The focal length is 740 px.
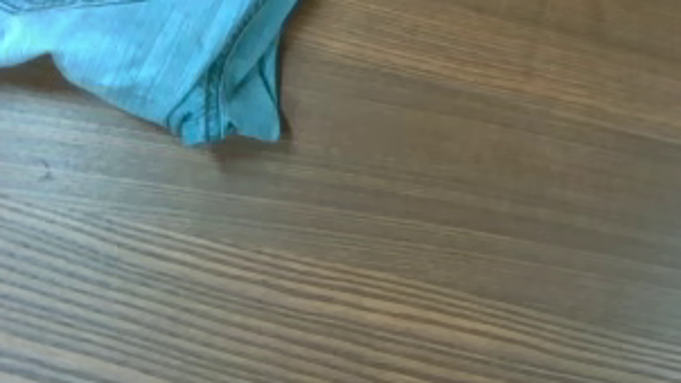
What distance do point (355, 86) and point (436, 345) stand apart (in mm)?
159

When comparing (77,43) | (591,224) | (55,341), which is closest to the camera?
(77,43)

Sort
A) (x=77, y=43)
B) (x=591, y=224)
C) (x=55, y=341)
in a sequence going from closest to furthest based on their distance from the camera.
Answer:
(x=77, y=43) < (x=55, y=341) < (x=591, y=224)

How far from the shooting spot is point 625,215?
438 mm

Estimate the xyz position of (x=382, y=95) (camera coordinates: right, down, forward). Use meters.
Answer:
(0.026, -0.057, 0.434)

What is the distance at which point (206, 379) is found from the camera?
0.41 meters

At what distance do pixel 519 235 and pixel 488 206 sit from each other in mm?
26

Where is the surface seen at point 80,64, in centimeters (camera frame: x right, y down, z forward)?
(-12.5, -6.2, 36.9)

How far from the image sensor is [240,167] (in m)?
0.42

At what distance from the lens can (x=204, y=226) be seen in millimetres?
420

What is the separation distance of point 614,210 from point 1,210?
352 millimetres

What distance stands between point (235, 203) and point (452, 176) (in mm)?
127

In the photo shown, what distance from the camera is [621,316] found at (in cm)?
43.2

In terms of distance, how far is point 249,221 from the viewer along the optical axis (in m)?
0.42

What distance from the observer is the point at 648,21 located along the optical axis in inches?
17.76

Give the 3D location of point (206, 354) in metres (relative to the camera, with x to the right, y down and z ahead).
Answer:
(-0.073, 0.091, 0.414)

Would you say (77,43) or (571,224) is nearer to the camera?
(77,43)

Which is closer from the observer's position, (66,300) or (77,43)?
(77,43)

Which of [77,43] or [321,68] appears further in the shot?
[321,68]

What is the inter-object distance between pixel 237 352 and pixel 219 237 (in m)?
0.07

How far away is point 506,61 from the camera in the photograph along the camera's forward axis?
0.44m

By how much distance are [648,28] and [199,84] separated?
0.920ft

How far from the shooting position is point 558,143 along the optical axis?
439 mm
